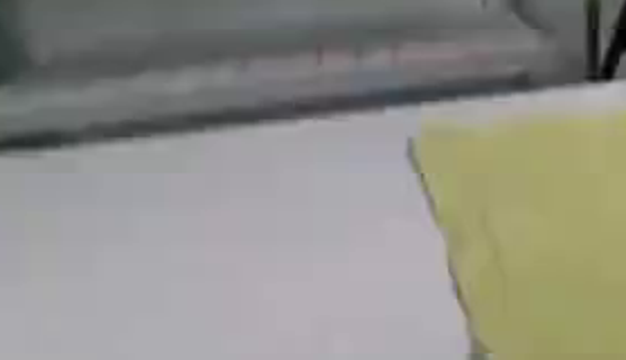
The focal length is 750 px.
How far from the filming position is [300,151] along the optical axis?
0.606m

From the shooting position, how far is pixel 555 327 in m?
0.318

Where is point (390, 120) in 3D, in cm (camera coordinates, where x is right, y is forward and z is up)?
(6.8, 64.6, 5.0)

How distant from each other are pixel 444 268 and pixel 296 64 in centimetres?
83.3

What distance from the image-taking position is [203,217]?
1.688 feet

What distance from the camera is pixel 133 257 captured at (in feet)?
1.545

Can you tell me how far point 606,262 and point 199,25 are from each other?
1220 mm

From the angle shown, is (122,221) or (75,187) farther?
(75,187)

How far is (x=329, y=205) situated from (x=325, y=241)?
0.054 metres

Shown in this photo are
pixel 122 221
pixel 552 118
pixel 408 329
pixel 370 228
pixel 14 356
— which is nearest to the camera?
pixel 408 329

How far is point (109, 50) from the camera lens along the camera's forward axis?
1461mm

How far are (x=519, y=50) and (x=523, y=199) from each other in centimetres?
68.8

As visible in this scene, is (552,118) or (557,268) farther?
(552,118)

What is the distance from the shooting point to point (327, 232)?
0.461m

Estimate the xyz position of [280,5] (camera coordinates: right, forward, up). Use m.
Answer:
(-0.051, 1.473, 0.320)

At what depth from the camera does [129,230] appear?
0.513 meters

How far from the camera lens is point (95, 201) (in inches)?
22.44

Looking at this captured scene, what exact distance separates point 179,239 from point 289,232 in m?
0.070

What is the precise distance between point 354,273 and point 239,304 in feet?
0.205

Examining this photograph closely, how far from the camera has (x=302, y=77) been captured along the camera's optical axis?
1.125 m

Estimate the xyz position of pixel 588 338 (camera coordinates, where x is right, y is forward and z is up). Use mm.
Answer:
(120, 306, -69)

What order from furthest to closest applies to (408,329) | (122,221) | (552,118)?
(552,118), (122,221), (408,329)
